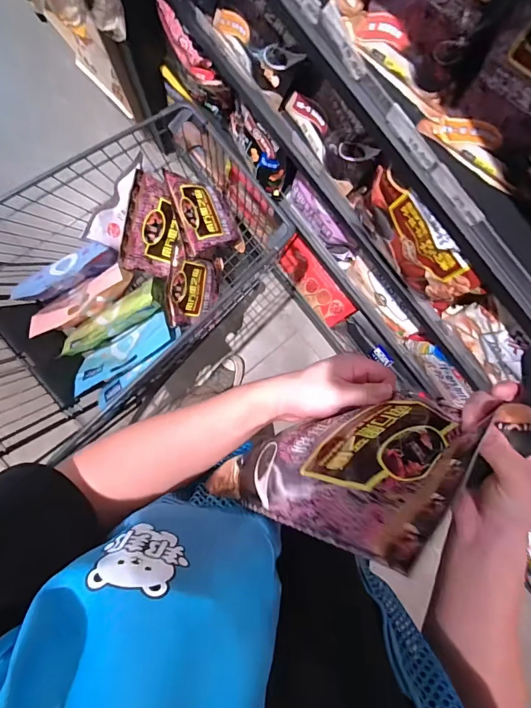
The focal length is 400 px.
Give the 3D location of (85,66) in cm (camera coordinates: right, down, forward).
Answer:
(-57.1, -91.1, 127.7)

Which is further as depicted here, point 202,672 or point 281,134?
point 281,134

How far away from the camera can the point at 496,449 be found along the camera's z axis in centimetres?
31.9

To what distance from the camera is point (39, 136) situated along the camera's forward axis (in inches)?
58.16

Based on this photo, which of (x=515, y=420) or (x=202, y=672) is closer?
(x=202, y=672)

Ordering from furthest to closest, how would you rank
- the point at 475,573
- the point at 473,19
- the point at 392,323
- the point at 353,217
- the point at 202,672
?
the point at 392,323, the point at 353,217, the point at 473,19, the point at 475,573, the point at 202,672

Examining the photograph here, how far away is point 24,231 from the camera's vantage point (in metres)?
0.83

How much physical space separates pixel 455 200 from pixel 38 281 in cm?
83.5

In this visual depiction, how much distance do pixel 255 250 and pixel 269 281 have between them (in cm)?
41.0

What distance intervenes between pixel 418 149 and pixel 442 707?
58.9cm

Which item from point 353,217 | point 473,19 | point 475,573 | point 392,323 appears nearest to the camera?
point 475,573

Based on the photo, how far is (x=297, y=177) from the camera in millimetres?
948

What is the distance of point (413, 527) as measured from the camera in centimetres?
24.0

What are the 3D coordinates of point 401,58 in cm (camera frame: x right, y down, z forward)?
(17.9, -39.1, 53.4)

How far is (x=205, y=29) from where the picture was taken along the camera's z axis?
2.633 ft

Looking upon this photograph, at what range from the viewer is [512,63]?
0.47 metres

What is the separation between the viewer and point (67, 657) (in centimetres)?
18.5

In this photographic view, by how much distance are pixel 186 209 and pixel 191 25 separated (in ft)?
1.17

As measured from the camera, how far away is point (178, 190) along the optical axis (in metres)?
0.90

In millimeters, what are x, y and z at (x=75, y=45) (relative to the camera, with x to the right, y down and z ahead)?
(-578, -940, 1230)

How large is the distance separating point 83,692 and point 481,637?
1.149 ft

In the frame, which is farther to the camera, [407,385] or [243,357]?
[243,357]
